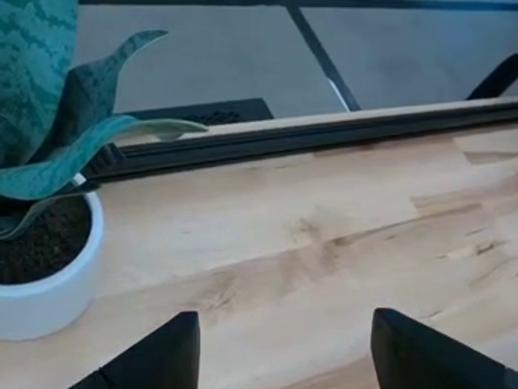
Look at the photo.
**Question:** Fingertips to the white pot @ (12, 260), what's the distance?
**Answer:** about 20.3 cm

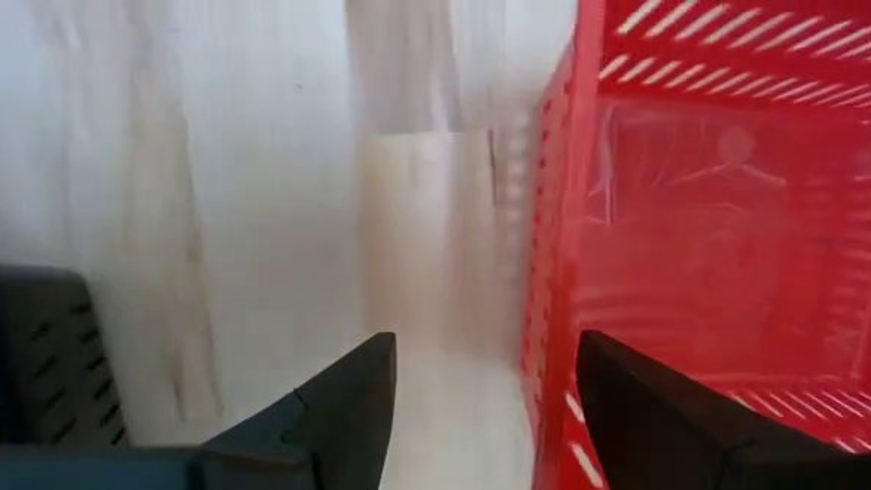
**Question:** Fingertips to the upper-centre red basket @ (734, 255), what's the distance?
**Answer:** about 10.5 cm

